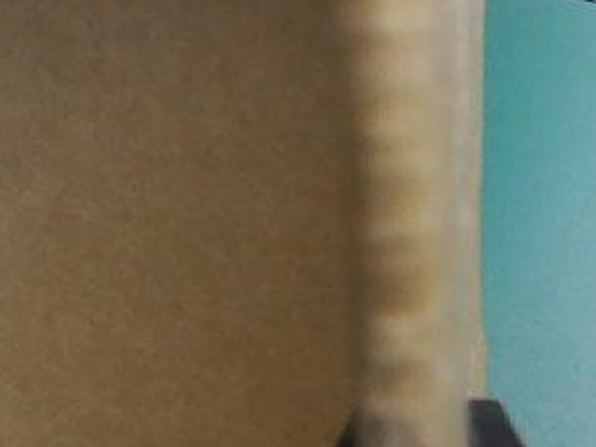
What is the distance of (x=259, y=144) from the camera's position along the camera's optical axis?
0.169 metres

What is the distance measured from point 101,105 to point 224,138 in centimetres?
2.1

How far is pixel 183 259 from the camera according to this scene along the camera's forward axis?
0.576 ft

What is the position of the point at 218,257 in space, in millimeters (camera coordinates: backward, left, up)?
(-175, 14, -6)

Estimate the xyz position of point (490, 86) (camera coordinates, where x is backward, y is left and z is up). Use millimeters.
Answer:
(-584, -118, 85)

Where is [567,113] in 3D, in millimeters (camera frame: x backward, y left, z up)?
(-560, -161, 66)

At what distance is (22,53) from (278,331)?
65 millimetres

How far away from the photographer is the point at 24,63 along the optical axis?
0.562 ft

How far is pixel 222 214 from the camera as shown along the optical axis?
0.173m

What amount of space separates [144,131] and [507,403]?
13.71 inches

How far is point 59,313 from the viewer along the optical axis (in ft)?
0.594

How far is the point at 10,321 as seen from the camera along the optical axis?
18.3 cm

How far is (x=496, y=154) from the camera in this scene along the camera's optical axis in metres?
0.556

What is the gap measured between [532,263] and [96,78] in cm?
38.2

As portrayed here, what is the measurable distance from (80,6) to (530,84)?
449 mm

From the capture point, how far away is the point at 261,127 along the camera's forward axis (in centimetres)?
16.9

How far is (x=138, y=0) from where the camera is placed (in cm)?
16.7
